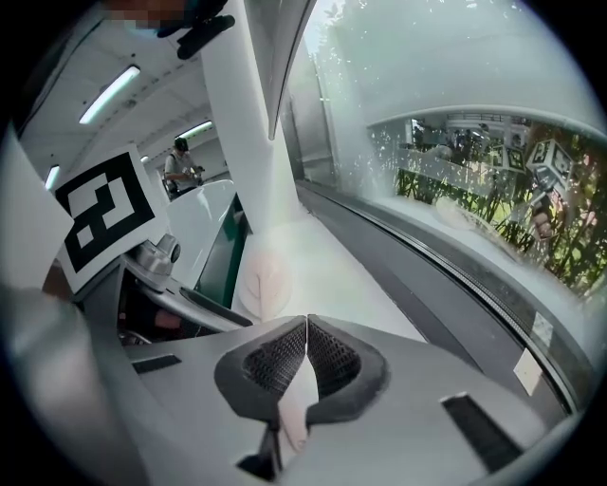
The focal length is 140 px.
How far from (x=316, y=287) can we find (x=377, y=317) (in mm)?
121

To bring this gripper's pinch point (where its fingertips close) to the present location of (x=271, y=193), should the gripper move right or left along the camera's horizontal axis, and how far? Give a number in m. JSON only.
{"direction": "left", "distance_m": 0.116}

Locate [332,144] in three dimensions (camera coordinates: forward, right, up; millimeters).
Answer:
(658, 141, 514)

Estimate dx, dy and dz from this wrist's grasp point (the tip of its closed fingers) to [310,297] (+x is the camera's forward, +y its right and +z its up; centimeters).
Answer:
(14.5, 1.6, -4.6)

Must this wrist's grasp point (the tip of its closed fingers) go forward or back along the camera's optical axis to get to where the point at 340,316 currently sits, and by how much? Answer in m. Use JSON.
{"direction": "forward", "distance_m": 0.099}

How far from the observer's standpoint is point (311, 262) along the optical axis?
0.333m

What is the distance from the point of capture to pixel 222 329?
12.0cm

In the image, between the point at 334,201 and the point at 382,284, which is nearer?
the point at 382,284

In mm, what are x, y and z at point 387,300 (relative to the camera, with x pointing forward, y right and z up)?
(203, 131, -92)

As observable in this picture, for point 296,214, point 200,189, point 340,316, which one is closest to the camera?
point 340,316

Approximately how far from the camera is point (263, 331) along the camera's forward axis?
0.237 ft

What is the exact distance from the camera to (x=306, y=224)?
0.517 m

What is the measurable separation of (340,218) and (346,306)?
23.9cm

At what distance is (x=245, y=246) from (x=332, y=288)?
0.360m

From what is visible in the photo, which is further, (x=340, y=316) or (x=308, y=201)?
(x=308, y=201)

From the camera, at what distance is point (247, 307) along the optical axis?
10.22 inches

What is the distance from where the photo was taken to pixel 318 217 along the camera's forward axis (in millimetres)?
525

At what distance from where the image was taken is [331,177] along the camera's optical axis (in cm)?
78.0

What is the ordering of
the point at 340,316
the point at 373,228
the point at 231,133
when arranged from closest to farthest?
1. the point at 340,316
2. the point at 373,228
3. the point at 231,133

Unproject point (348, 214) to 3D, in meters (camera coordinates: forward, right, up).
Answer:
(0.399, 0.124, 0.084)

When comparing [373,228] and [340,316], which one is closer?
[340,316]

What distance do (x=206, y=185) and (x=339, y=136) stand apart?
997 mm

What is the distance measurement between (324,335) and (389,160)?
2.246 ft

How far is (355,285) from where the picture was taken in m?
0.248

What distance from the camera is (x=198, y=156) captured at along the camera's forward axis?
484.3 cm

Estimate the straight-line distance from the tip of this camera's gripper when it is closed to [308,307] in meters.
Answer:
0.142

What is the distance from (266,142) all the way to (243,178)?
14.6 cm
